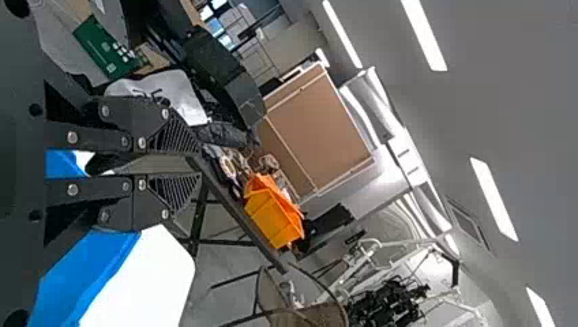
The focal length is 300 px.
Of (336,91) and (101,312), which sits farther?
(336,91)

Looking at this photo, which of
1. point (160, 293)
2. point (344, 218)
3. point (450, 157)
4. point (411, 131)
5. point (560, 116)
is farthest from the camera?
point (344, 218)

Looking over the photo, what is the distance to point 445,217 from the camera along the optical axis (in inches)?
212.63

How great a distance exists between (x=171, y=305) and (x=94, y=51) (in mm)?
2948

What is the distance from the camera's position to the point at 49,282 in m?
0.412

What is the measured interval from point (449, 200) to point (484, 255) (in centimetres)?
106.4

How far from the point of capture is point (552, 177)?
103.93 inches

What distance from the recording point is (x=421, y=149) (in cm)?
481.9

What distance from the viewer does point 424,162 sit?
5.000 meters

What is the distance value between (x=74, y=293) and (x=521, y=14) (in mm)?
2789

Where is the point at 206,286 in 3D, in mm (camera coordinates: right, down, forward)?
(-644, 928, 2191)

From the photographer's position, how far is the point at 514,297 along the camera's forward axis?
4.843 metres

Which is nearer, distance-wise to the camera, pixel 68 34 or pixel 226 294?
pixel 226 294

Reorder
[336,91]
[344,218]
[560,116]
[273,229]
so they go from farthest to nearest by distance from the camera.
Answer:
[344,218]
[336,91]
[560,116]
[273,229]

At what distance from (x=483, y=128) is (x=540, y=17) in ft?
4.599

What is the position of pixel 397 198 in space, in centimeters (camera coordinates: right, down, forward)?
(175.3, 60.7, 497.2)

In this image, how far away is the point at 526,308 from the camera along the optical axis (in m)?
4.627

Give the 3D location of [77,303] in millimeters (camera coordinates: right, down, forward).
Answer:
(-259, 169, 352)

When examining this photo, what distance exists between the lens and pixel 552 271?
3.456 meters

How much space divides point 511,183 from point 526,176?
0.299 meters

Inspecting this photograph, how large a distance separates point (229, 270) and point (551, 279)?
3874 millimetres

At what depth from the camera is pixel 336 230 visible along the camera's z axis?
5.181 metres
